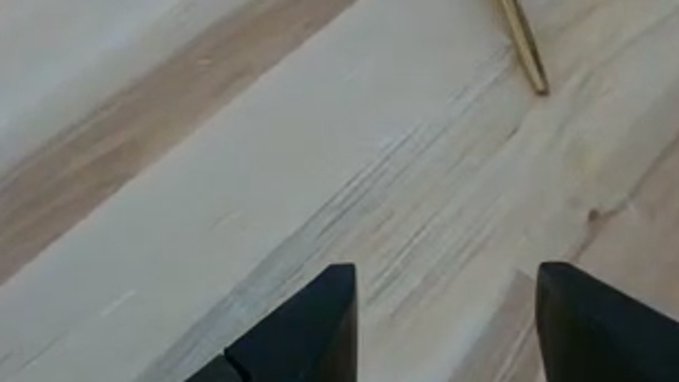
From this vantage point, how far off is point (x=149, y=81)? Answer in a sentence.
As far as I can tell, point (x=149, y=81) is 8 inches from the camera.
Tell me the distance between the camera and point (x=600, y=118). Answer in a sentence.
From where the picture was taken, point (x=600, y=118) is about 7 inches away.
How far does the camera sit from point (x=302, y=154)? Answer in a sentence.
The picture puts point (x=302, y=154) at a depth of 8 inches.
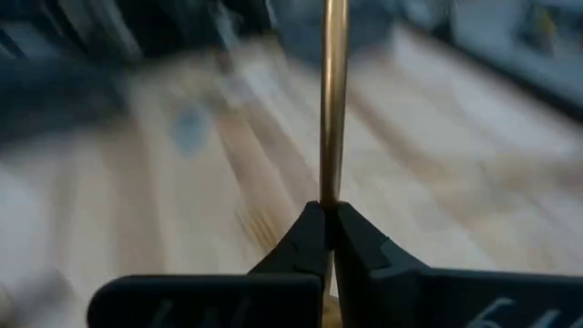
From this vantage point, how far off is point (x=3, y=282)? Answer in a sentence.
As far as I can tell, point (x=3, y=282) is 11 inches from the camera.
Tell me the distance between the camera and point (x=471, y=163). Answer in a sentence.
From where the picture was taken, point (x=471, y=163) is about 13 inches away.
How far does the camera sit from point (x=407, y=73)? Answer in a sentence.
The picture puts point (x=407, y=73) at a depth of 19 inches.
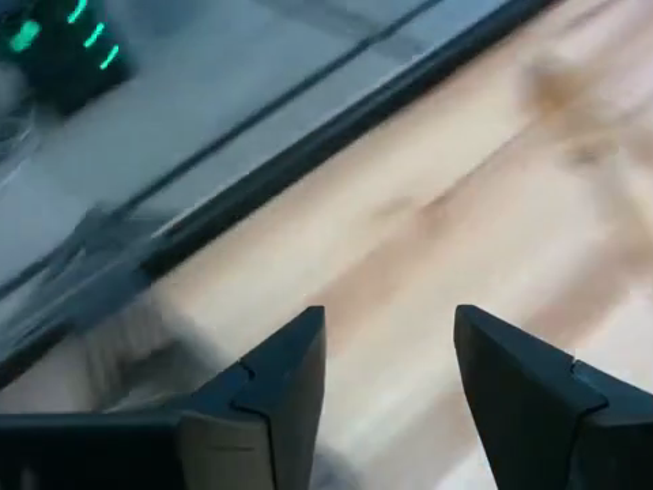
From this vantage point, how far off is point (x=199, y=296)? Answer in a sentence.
As far as I can tell, point (x=199, y=296) is 12 inches from the camera.
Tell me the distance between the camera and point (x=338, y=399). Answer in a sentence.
From where the picture was taken, point (x=338, y=399) is about 10 inches away.
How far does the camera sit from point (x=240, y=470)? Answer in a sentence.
The picture puts point (x=240, y=470) at a depth of 2 inches.
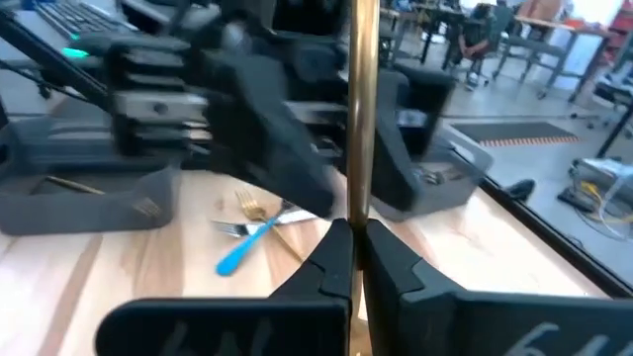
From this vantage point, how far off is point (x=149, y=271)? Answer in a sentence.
As far as I can tell, point (x=149, y=271) is 13 inches from the camera.
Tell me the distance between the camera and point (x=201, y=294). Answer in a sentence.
From where the picture was taken, point (x=201, y=294) is about 13 inches away.
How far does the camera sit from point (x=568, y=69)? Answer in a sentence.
The picture puts point (x=568, y=69) at a depth of 165 inches.
